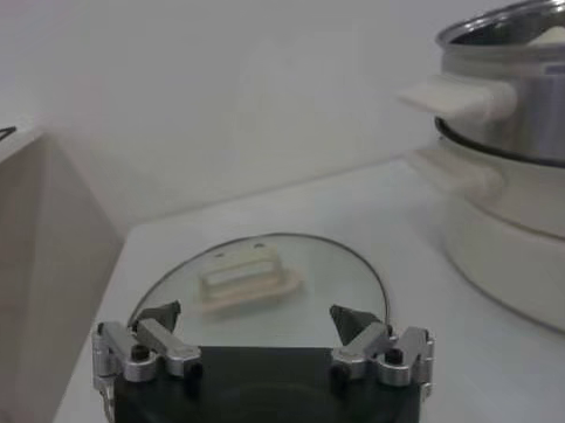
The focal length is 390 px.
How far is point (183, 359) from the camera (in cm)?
14.2
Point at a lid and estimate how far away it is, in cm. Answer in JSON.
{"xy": [256, 290], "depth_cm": 38.0}
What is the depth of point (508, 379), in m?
0.281
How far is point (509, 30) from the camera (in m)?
0.357
